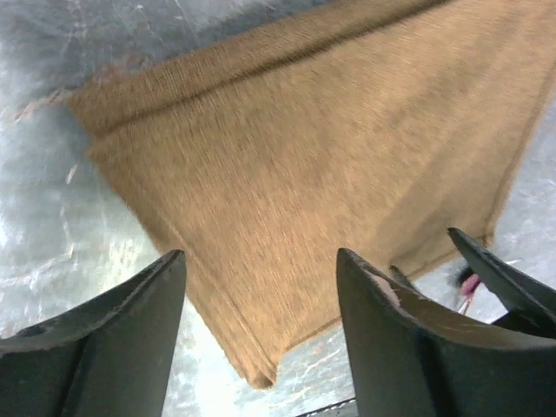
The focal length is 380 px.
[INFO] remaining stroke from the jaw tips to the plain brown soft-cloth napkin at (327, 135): 54 mm
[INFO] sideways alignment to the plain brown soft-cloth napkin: right 31 mm
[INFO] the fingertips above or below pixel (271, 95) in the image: below
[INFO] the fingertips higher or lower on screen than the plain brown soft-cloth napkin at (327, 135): lower
